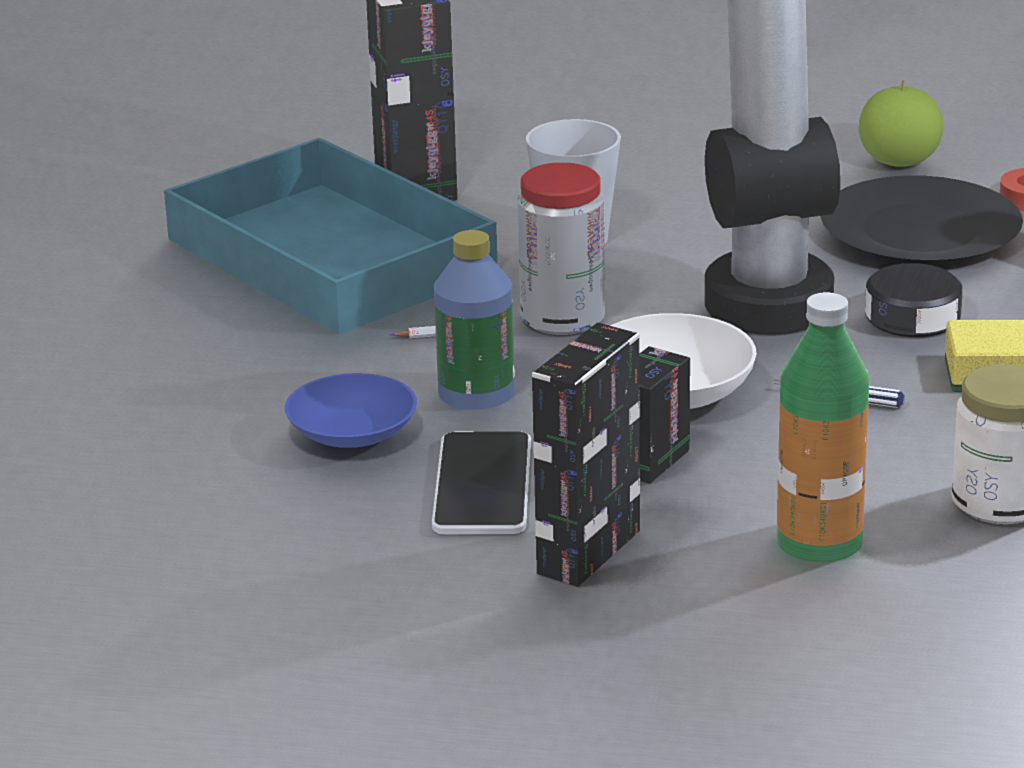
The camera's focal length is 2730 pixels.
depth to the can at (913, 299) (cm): 239
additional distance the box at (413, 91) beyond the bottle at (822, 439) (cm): 58
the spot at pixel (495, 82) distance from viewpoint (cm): 295
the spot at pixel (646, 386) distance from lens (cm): 215
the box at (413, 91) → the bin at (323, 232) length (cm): 16
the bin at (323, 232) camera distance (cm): 262
